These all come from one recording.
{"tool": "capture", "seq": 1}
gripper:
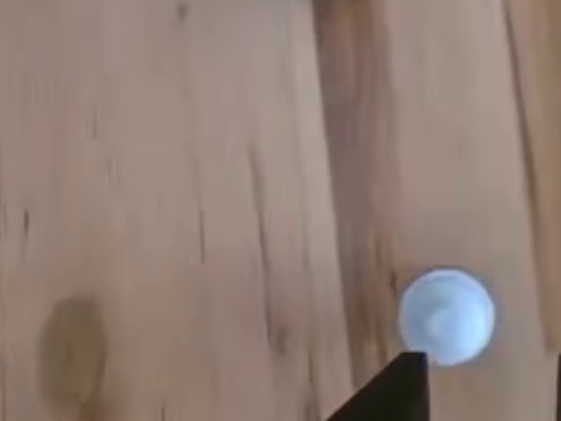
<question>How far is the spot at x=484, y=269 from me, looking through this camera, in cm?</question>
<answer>15.5 centimeters.</answer>
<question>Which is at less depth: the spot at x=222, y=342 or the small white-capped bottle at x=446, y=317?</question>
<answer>The small white-capped bottle at x=446, y=317.</answer>
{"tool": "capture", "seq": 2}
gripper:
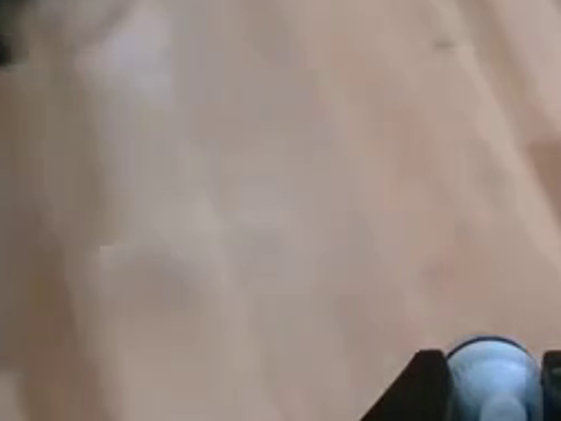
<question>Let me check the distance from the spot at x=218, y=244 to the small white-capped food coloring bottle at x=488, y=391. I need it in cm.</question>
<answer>27.8 centimeters.</answer>
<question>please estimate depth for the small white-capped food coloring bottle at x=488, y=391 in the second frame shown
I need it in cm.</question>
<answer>9.1 centimeters.</answer>
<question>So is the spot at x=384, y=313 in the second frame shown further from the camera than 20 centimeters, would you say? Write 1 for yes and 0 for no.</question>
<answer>1</answer>
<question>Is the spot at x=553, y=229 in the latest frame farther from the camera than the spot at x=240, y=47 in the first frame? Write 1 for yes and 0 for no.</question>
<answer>1</answer>
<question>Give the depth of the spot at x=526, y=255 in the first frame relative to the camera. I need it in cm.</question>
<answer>15.3 centimeters.</answer>
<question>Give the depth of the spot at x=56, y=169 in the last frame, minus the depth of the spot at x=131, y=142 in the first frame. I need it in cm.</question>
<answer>21.0 centimeters.</answer>
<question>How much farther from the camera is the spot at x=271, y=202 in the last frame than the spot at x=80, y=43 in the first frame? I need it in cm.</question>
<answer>18.2 centimeters.</answer>
